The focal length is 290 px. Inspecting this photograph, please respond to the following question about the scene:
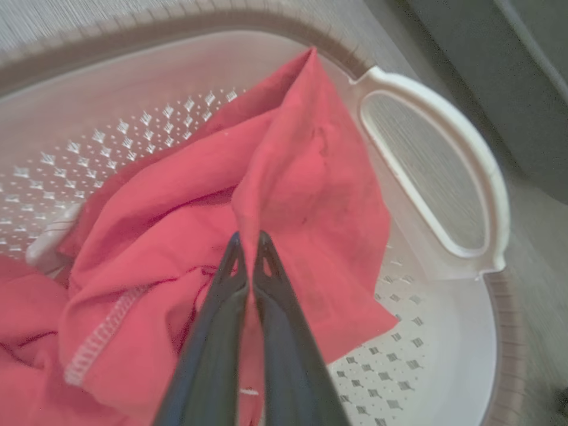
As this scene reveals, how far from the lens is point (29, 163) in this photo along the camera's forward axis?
119 mm

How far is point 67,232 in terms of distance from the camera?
0.554 ft

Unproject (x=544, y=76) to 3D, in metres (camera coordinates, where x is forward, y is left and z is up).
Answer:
(0.287, -0.254, 0.134)

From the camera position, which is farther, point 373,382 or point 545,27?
point 545,27

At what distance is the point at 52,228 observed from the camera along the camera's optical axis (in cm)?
16.4

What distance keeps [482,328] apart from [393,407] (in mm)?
67

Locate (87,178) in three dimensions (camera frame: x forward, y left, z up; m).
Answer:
(0.152, 0.111, 0.019)

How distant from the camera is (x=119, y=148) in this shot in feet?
0.482

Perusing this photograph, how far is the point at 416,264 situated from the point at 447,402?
0.072 m

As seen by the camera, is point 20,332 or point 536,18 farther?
point 536,18

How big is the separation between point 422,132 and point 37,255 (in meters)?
0.446

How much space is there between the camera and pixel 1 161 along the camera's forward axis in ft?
0.350

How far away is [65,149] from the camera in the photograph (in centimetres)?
12.6

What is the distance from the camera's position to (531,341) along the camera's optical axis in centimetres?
41.8

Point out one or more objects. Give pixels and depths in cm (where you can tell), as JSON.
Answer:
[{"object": "basket", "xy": [31, 148], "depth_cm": 11.4}, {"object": "clothing", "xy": [261, 178]}, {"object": "white handle", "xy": [436, 172], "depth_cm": 41.0}]

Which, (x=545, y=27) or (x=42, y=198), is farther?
(x=545, y=27)

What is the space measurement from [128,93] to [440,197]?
15.65 inches

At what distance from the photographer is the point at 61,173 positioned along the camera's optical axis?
137 millimetres
